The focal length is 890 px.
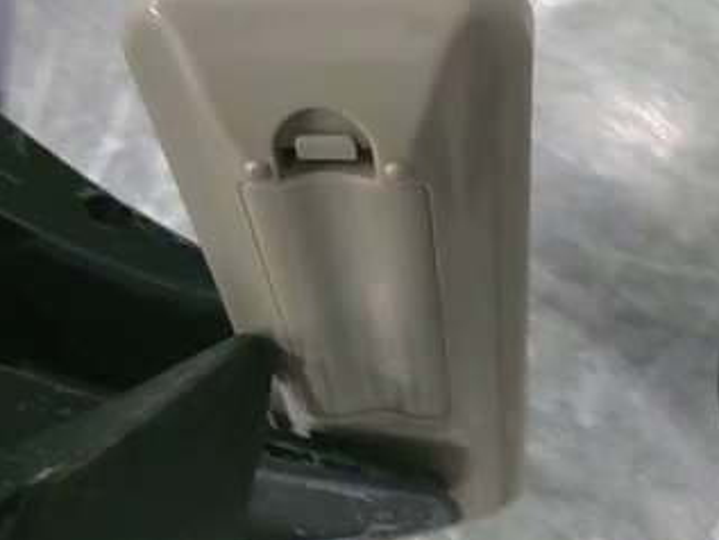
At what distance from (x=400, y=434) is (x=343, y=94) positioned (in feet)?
0.232

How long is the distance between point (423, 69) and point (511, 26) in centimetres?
1.1

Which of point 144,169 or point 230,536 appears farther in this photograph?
point 144,169

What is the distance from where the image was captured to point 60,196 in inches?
7.10

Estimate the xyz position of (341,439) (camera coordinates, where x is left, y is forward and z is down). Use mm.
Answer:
(3, 160, 29)

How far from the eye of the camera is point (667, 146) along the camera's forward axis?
24.0 centimetres

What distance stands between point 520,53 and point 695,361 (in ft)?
0.558

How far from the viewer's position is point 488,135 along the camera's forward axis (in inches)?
4.18

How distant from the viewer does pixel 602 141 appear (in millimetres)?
258

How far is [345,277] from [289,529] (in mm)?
69

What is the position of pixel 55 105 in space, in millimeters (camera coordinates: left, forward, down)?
(171, 545, -95)

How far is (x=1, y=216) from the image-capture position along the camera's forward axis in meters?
0.172

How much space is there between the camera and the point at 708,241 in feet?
0.770

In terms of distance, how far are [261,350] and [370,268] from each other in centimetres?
3.3

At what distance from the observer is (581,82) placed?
260 millimetres

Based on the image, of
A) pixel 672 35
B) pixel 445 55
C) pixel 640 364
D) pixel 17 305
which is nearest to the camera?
pixel 445 55

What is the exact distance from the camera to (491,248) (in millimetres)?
120

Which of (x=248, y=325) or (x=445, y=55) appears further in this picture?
(x=248, y=325)

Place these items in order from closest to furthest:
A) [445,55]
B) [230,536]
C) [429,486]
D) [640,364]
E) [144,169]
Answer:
[445,55] → [230,536] → [429,486] → [640,364] → [144,169]

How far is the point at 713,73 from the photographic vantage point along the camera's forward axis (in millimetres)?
226

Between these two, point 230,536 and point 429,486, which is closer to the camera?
point 230,536

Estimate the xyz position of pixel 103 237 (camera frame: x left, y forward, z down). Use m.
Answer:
(0.047, 0.179, -0.006)

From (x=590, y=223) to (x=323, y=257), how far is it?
160mm
